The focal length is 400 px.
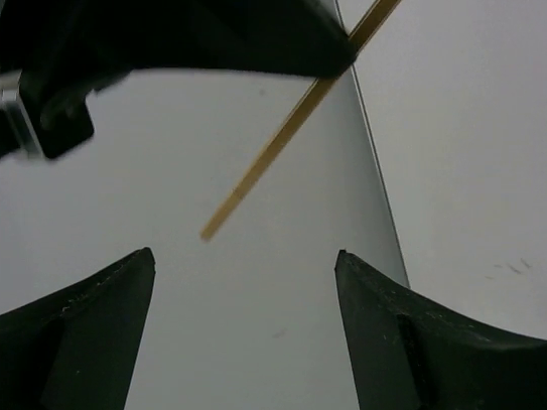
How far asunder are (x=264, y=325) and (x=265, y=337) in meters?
0.019

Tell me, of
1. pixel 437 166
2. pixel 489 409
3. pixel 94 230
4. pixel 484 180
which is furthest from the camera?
pixel 94 230

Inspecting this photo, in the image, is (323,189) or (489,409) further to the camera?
(323,189)

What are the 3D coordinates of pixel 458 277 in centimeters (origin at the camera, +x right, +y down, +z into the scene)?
(22.1, 8.7, 47.3)

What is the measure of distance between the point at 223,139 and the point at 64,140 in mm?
446

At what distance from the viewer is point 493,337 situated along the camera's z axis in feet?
0.227

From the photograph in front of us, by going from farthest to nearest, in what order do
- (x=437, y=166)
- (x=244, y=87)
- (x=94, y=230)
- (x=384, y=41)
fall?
(x=244, y=87) → (x=94, y=230) → (x=384, y=41) → (x=437, y=166)

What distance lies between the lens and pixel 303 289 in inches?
25.32

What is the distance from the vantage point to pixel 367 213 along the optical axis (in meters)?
0.666

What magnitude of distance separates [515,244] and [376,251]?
293 millimetres

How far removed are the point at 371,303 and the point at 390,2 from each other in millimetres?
90

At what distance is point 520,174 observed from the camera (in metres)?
0.354

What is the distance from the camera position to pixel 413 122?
1.625 ft

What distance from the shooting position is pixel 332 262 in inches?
25.70

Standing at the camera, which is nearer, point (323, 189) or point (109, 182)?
point (109, 182)

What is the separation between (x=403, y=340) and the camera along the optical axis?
0.082 m

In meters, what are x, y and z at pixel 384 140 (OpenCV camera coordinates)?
(0.160, -0.093, 0.575)

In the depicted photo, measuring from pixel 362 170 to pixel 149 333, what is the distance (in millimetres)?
432

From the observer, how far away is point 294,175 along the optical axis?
0.654 metres

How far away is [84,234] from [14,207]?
109mm

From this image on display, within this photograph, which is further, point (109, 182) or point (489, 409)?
point (109, 182)

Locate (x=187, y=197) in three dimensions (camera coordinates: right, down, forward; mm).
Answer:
(-137, -11, 627)

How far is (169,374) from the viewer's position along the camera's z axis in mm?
603
